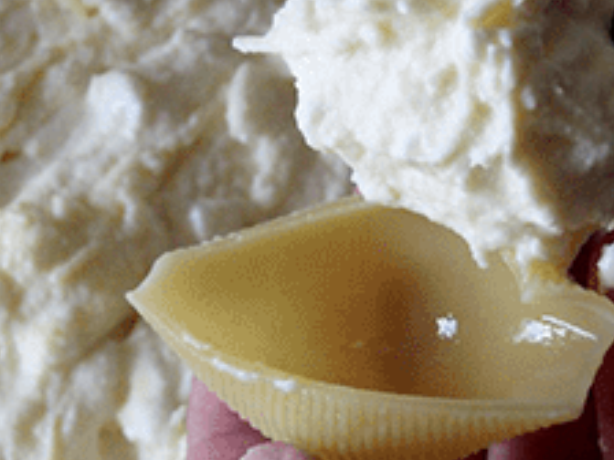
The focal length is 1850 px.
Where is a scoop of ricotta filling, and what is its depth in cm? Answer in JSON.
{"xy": [478, 75], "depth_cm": 22.6}
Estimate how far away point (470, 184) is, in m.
0.23
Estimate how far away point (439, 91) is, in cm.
23.0
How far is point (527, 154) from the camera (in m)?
0.23
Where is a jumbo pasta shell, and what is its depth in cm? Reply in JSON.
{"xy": [376, 338], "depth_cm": 25.4}
